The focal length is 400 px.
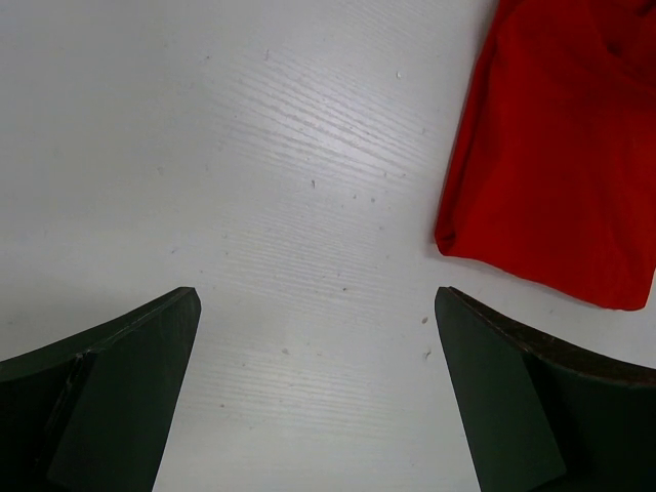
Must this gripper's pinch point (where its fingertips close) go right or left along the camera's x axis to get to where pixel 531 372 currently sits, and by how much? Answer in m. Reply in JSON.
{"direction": "right", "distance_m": 0.047}

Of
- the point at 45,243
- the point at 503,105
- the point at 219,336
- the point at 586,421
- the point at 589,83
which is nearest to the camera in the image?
the point at 586,421

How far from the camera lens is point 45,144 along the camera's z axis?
0.661 feet

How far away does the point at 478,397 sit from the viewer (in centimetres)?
11.0

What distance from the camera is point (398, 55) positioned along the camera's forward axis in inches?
10.37

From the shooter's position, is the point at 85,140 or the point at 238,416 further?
the point at 238,416

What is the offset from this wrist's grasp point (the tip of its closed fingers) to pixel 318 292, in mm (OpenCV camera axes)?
(-2, 11, 114)

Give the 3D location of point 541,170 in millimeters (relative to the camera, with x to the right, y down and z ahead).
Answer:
(162, -62, 306)

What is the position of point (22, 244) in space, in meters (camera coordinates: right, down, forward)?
(-0.158, -0.004, 0.203)

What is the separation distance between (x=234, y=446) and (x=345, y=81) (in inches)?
9.59

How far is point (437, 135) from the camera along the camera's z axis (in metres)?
0.28

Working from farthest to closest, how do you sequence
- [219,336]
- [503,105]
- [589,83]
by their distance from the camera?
[589,83], [503,105], [219,336]

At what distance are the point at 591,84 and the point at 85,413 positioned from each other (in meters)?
0.39

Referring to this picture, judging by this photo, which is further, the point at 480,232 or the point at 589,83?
the point at 589,83

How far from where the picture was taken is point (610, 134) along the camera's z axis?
329 mm

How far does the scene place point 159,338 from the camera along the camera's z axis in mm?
117

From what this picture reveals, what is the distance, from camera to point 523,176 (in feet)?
0.98

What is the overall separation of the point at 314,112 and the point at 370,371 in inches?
7.09

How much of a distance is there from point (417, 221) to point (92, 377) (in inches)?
9.21

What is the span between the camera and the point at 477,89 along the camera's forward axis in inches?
11.10

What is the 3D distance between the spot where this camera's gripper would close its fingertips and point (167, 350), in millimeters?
54

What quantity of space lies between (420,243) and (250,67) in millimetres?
160

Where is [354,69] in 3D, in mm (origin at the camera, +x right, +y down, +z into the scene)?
(15, -116, 254)

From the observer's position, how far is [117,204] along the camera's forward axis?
216mm

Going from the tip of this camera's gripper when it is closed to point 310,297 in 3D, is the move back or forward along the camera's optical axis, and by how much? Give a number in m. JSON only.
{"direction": "forward", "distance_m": 0.113}

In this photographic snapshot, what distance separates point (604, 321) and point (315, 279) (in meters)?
0.29

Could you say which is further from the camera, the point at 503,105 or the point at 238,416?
the point at 503,105
